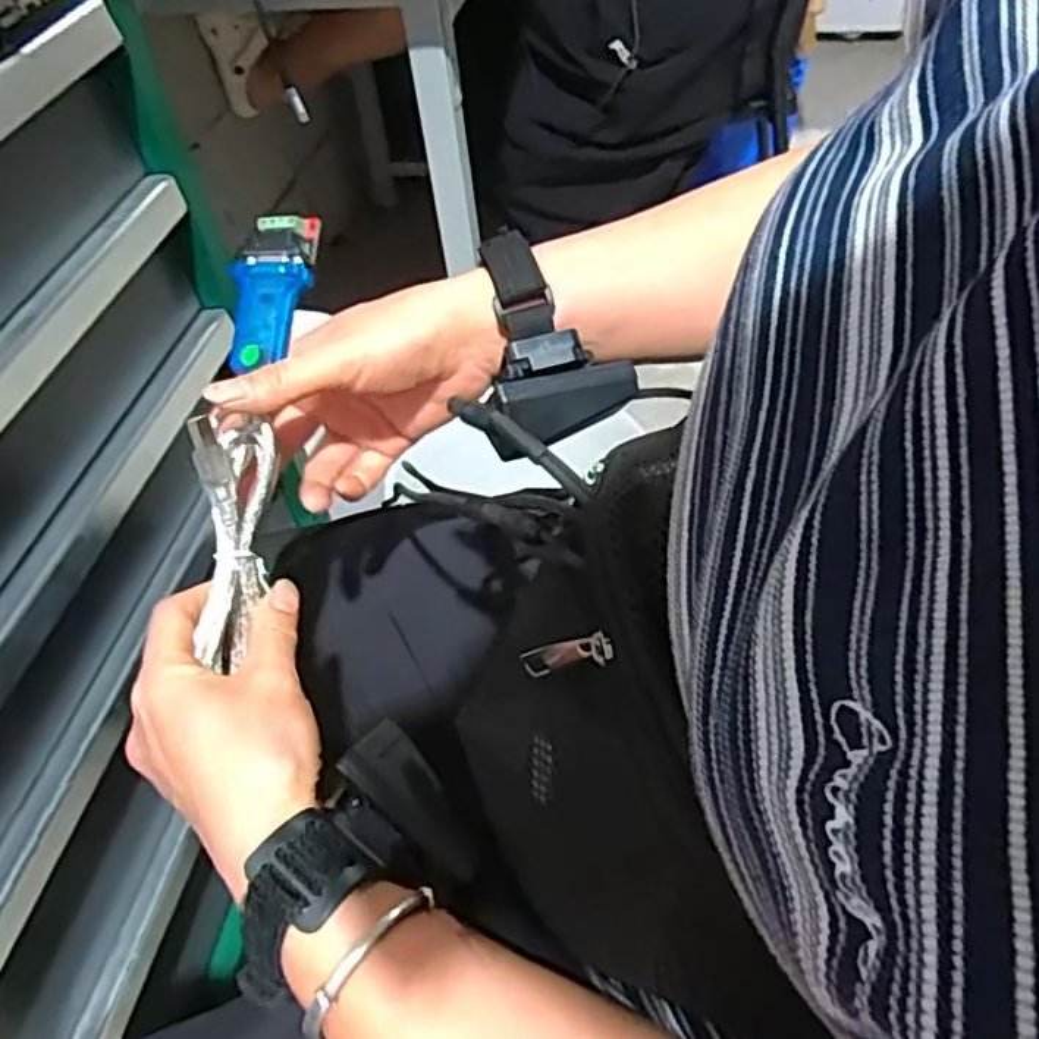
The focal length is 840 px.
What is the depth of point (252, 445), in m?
0.363
